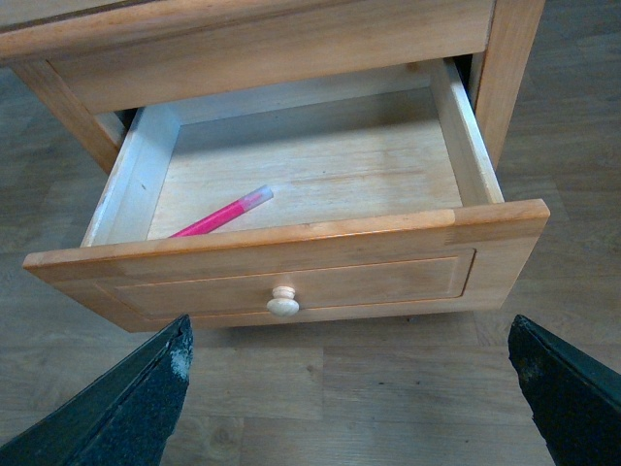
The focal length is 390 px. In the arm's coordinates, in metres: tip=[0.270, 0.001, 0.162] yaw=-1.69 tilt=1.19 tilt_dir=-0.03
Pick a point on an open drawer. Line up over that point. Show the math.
Open drawer: at (291, 256)
Going straight down, the gripper lands: below the picture
Gap right in the picture ~ -0.048 m
Gap up in the picture ~ 0.110 m
Picture right, in the arm's axes = (cos(yaw), sin(yaw)) = (cos(-1.69), sin(-1.69)) = (-0.119, -0.993)
Picture up, in the arm's axes = (-sin(yaw), cos(yaw)) = (0.993, -0.119)
Move = gap right * picture right + gap up * picture up = -0.048 * (-0.119, -0.993) + 0.110 * (0.993, -0.119) = (0.115, 0.035) m
Goal = tip + move = (0.270, 0.001) + (0.115, 0.035) = (0.385, 0.036) m
Distance to move = sqrt(0.115**2 + 0.035**2) = 0.120 m
Lined up before moving (within 0.02 m)? 0.120 >= 0.02, so no
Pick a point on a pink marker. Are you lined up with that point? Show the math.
Pink marker: at (216, 220)
Going straight down, the gripper lands: below the picture
Gap right in the picture ~ -0.152 m
Gap up in the picture ~ 0.217 m
Picture right, in the arm's axes = (cos(yaw), sin(yaw)) = (cos(-1.69), sin(-1.69)) = (-0.119, -0.993)
Picture up, in the arm's axes = (-sin(yaw), cos(yaw)) = (0.993, -0.119)
Move = gap right * picture right + gap up * picture up = -0.152 * (-0.119, -0.993) + 0.217 * (0.993, -0.119) = (0.234, 0.125) m
Goal = tip + move = (0.270, 0.001) + (0.234, 0.125) = (0.504, 0.126) m
Distance to move = sqrt(0.234**2 + 0.125**2) = 0.265 m
Lined up (within 0.02 m)? 0.265 >= 0.02, so no
